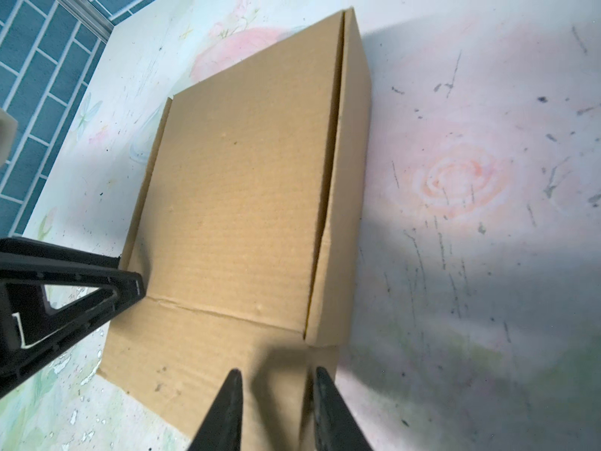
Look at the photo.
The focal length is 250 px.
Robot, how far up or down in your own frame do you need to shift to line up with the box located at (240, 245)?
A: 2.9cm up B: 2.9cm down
A: 2.9cm up
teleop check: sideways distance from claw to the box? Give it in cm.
1.4cm to the left
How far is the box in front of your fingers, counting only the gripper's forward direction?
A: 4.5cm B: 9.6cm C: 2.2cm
A: 4.5cm
